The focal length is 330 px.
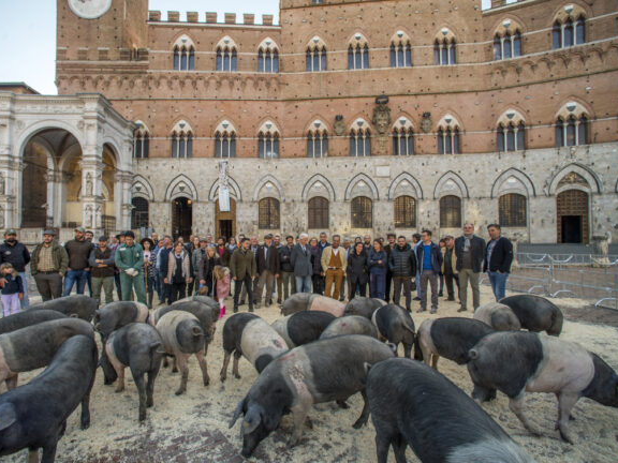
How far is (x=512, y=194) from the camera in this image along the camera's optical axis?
25.4m

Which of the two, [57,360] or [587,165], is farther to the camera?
[587,165]

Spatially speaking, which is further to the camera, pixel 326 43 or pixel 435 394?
pixel 326 43

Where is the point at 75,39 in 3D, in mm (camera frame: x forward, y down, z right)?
(25066, -15600, -18931)

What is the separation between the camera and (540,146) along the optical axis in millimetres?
25202

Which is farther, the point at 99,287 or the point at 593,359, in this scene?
the point at 99,287

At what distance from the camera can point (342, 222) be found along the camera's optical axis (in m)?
26.1

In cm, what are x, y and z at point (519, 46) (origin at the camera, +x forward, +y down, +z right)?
(2604, -1400, 1583)

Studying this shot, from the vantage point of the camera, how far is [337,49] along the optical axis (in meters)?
26.9

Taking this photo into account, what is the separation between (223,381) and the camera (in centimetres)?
526

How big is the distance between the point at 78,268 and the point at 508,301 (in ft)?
33.2

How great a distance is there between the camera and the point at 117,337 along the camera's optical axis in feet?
15.1

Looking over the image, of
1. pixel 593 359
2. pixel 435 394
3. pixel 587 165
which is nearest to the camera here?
pixel 435 394

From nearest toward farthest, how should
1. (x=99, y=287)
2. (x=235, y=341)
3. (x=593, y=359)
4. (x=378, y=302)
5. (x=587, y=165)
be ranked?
(x=593, y=359) < (x=235, y=341) < (x=378, y=302) < (x=99, y=287) < (x=587, y=165)

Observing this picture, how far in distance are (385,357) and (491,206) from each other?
2503 centimetres

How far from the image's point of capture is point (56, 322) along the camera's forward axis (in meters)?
4.54

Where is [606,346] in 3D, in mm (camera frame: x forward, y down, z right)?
(6890, 2266, 5809)

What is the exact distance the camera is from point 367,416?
13.6 feet

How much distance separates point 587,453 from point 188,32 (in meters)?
31.5

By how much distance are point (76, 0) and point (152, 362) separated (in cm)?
3356

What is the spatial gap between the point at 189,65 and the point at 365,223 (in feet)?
62.8

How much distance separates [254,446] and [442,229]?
25168 mm

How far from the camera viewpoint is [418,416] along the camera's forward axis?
268 cm
